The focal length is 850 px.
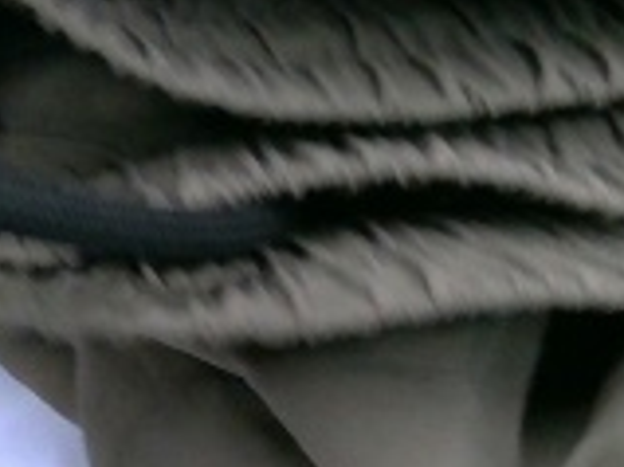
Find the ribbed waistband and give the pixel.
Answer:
(449,151)

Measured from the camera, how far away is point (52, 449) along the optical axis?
14.2 centimetres

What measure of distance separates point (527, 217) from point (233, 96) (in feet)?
0.18

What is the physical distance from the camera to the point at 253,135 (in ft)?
0.39

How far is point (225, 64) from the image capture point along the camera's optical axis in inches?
4.50

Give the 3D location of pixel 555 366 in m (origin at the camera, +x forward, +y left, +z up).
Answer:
(0.144, -0.039, -0.022)

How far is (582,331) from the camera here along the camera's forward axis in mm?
145

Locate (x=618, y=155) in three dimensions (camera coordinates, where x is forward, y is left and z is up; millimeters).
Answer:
(146, -48, 12)

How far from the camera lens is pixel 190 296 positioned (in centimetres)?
10.9

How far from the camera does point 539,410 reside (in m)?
0.14

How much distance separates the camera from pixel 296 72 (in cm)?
11.9

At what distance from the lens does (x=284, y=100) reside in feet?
0.38
